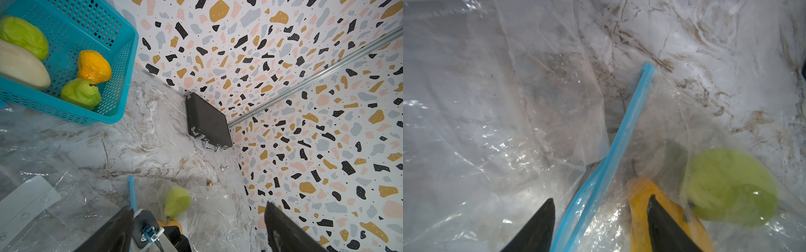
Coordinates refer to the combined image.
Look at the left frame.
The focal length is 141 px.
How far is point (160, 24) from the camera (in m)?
0.474
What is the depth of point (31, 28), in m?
0.264
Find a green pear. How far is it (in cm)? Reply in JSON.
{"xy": [176, 201], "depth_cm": 37.7}
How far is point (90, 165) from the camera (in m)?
0.313
